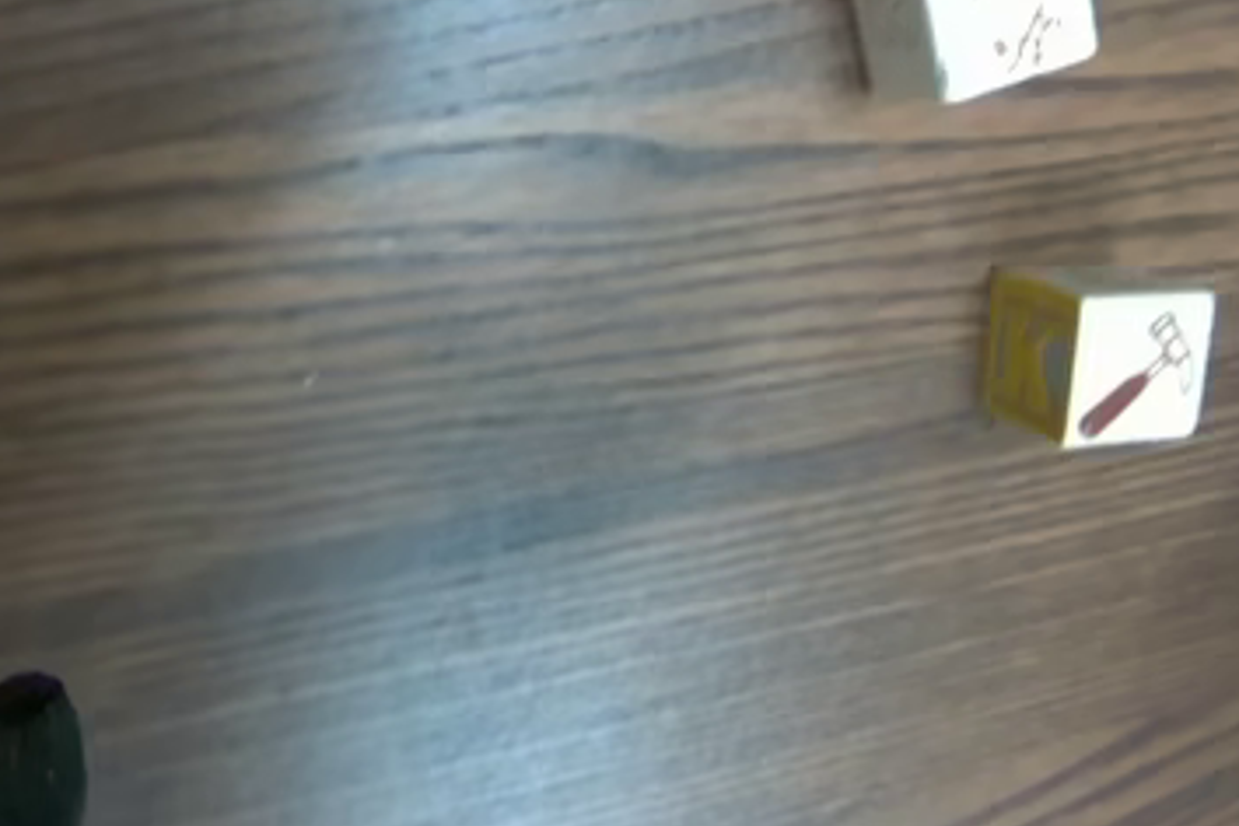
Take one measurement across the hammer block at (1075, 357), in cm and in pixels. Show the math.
Physical span ≈ 4.1 cm
Endpoints: (984, 355), (1205, 362)
Span in the image = √((1205 − 984)² + (362 − 355)²) = 221 px
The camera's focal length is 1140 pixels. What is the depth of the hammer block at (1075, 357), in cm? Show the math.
Distance = focal length × physical span / span in the image = 1140 × 4.1 / 221 = 21.1 cm
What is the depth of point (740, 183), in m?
0.21
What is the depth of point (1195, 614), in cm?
27.4
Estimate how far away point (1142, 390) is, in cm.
21.4
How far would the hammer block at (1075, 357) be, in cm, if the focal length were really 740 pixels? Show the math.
Distance = focal length × physical span / span in the image = 740 × 4.1 / 221 = 13.7 cm
